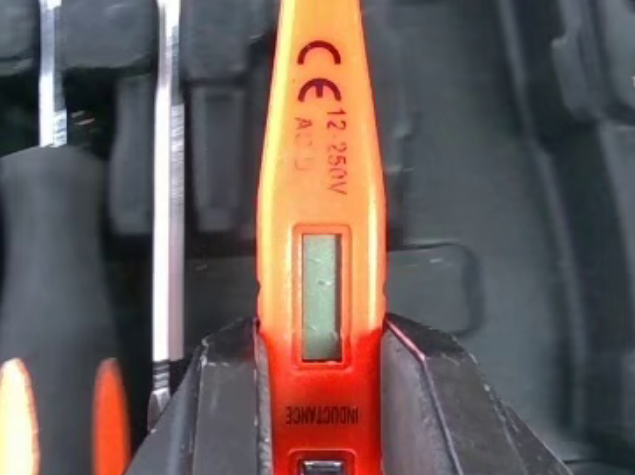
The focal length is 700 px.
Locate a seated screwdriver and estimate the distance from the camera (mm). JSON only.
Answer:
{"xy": [53, 460], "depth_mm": 104}

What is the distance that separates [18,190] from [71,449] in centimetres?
4.6

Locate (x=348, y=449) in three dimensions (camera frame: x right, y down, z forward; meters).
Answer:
(0.004, 0.028, 0.089)

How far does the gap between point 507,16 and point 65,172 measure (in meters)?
0.101

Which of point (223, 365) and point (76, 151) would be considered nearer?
point (223, 365)

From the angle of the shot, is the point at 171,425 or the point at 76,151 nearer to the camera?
the point at 171,425

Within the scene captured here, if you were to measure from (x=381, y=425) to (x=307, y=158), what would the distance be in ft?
0.117

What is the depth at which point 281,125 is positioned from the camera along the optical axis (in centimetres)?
9.2

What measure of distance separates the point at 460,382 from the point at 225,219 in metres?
0.064

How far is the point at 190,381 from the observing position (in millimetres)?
77

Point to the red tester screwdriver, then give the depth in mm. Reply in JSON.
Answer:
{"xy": [316, 232], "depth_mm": 90}

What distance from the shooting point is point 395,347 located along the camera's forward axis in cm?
8.6

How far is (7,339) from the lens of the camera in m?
0.110

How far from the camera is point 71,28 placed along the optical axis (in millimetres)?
129

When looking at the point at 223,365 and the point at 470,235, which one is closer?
the point at 223,365

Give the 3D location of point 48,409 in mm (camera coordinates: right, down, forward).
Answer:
(-43, 28, 106)

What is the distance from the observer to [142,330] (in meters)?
0.121

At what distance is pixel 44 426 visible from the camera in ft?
0.345

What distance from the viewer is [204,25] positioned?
13.2 cm
